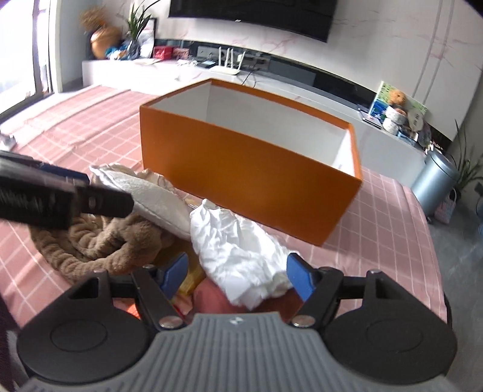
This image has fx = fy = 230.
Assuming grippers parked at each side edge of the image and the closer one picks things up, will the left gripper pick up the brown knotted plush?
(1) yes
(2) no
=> 1
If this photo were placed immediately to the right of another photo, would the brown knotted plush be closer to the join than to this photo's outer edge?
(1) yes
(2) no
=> 1
